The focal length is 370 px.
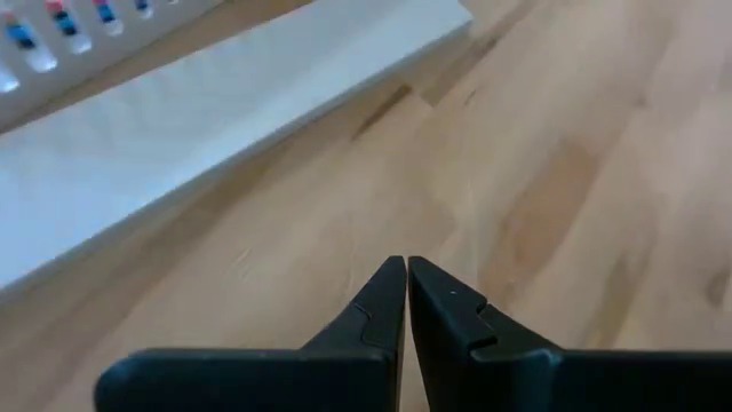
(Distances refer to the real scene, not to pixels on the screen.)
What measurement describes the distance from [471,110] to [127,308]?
6.92 inches

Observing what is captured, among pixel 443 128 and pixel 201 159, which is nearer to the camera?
pixel 201 159

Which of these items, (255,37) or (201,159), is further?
(255,37)

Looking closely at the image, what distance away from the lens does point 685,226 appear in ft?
0.663

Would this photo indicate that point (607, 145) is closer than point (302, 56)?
No

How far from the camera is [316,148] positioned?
16.6cm

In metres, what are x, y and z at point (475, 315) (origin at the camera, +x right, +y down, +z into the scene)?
(0.020, 0.019, 0.068)

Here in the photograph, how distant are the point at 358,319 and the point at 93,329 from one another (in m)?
0.109

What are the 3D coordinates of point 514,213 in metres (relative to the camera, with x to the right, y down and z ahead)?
(0.070, 0.002, 0.179)

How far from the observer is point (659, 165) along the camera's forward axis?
21.3cm

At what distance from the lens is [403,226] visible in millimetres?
163

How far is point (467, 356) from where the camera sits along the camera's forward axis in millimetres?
59

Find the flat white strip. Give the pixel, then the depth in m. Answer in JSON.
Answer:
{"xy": [207, 127], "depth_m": 0.157}

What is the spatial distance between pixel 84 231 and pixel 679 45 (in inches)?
14.56

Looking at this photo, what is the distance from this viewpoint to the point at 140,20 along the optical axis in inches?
6.14

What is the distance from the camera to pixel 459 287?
0.082 m

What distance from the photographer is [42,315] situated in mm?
121

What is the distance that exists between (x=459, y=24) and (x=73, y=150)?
0.657 feet
